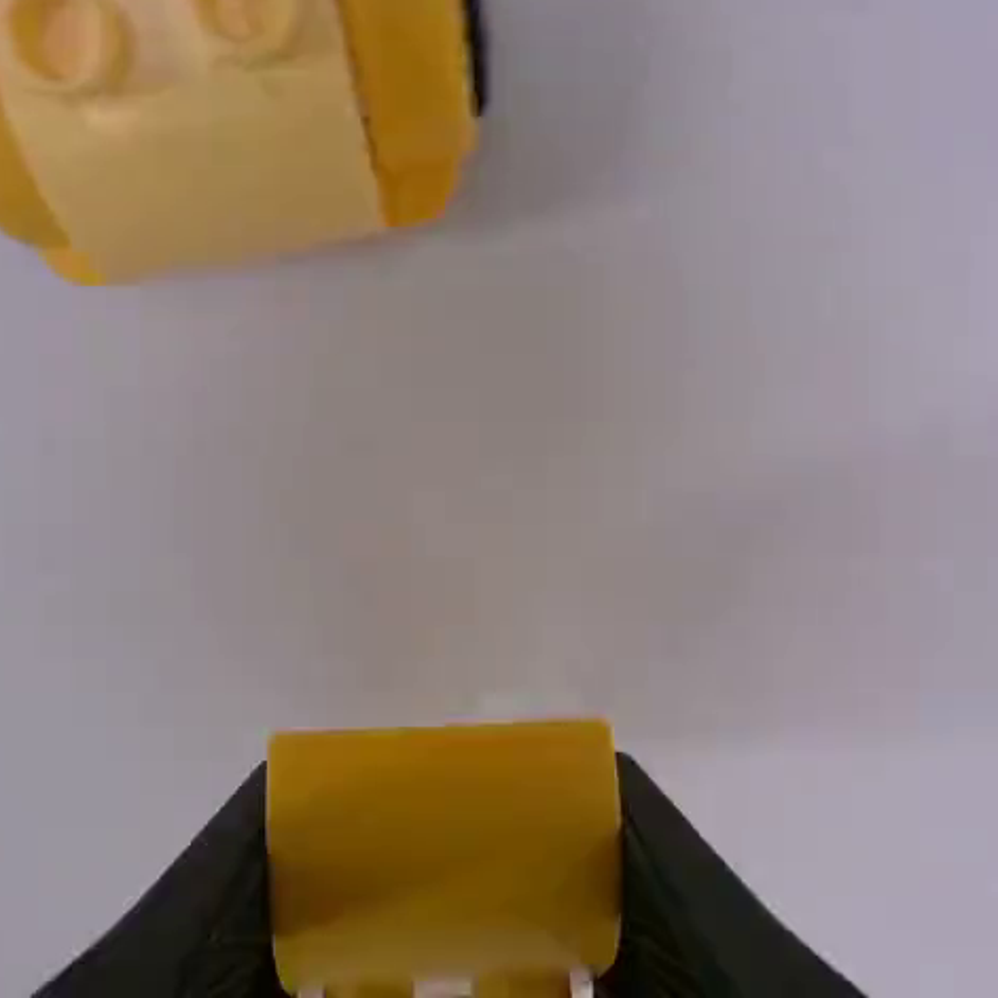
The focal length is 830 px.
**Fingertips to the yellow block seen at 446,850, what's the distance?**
around 0.8 inches

